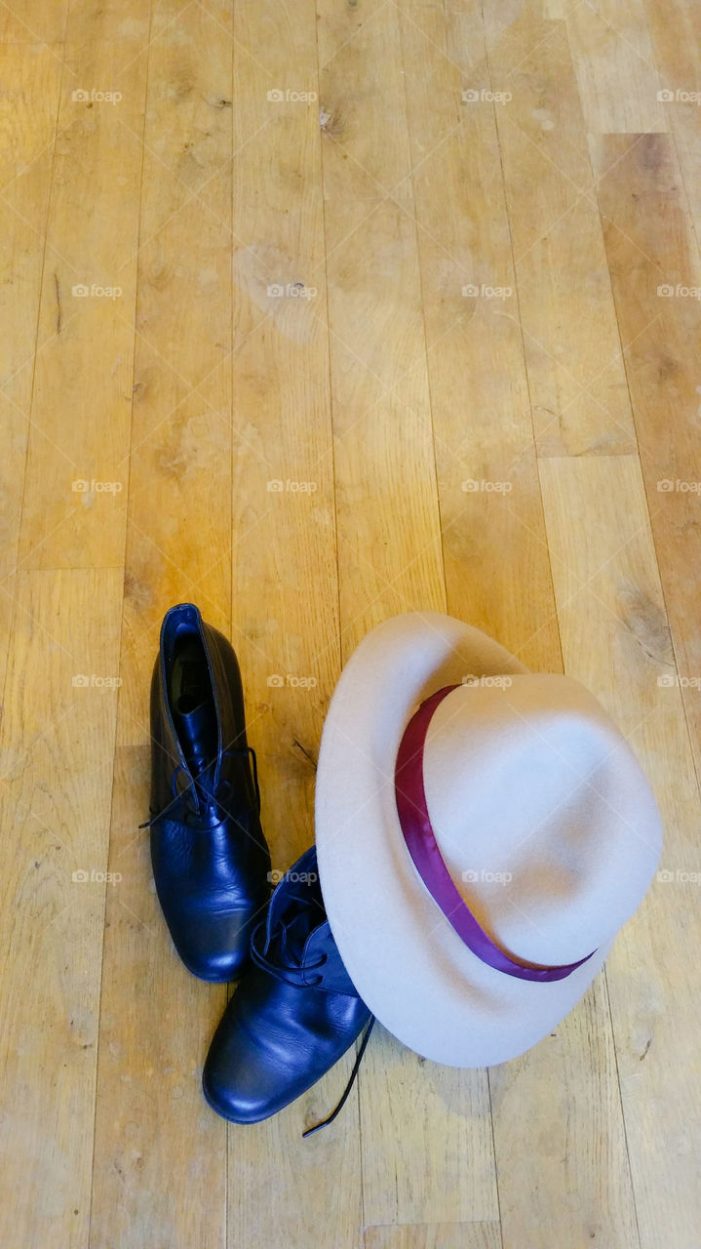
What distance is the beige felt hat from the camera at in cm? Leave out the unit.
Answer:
75
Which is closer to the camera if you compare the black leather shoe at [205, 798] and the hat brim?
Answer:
hat brim
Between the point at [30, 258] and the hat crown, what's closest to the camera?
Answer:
hat crown
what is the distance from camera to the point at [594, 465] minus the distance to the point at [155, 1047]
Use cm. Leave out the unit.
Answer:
23
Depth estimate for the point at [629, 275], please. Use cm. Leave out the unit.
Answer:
126
